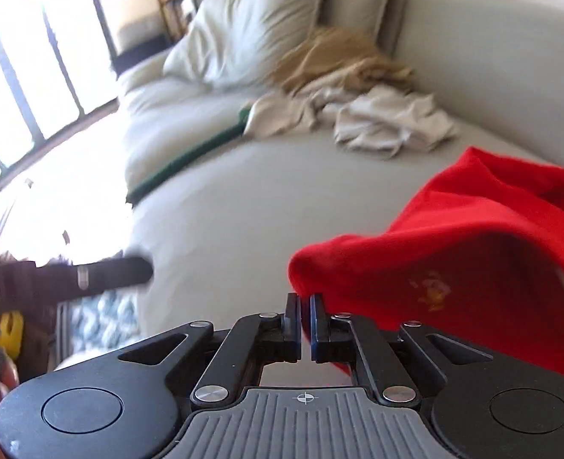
Please tell me the depth of point (239, 270) as seen from the camera. Answer in cm.
Answer:
about 29.4 cm
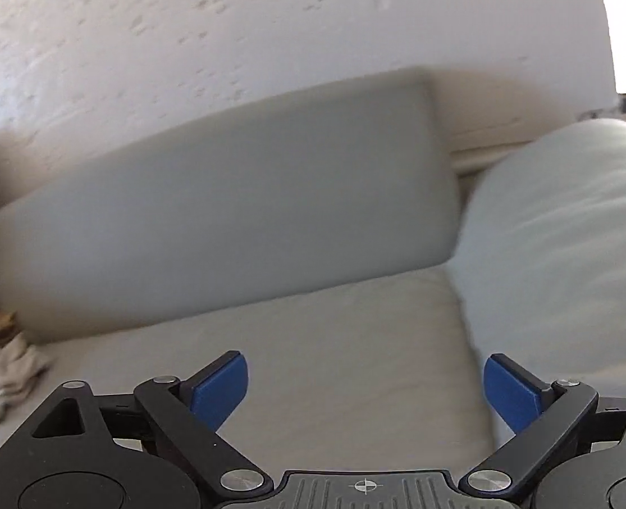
Please tell me the depth of point (343, 451) as seen from the camera. Answer in cm.
Answer:
about 26.3 cm
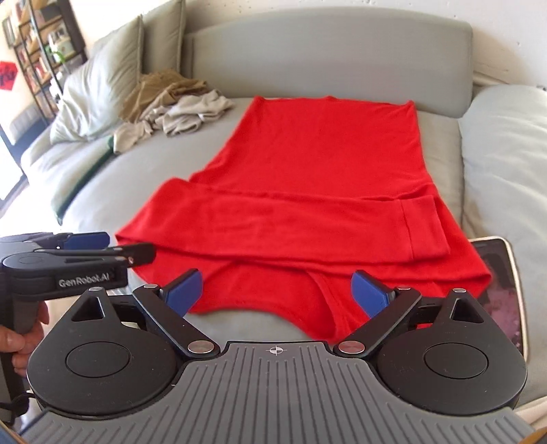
Please tell me the depth of point (341, 229) as seen from the camera. Answer in cm.
Answer:
about 27.1 cm
